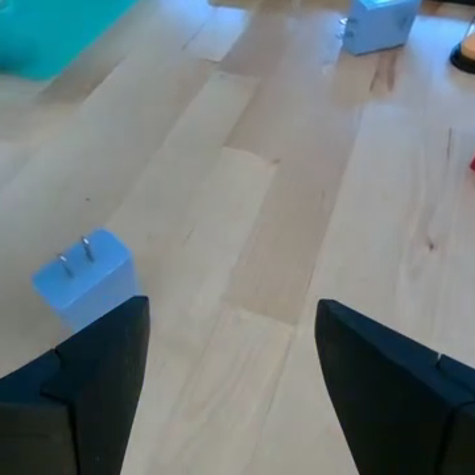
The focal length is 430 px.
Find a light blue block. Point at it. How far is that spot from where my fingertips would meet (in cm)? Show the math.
Where the fingertips would meet: pixel (230, 316), depth: about 11.0 cm
Light blue block: pixel (86, 275), depth: about 20.6 cm
Ahead = object depth - fingertip depth = 20.6 - 11.0 = 9.6 cm
Right of the fingertips: about -6.1 cm
Down from the fingertips: about -0.3 cm
Total distance = sqrt(ahead^2 + right^2 + down^2) = sqrt(9.6^2 + (-6.1)^2 + (-0.3)^2) = 11.4 cm
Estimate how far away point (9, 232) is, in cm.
29.6
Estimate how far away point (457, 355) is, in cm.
22.7
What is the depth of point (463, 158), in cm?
31.8
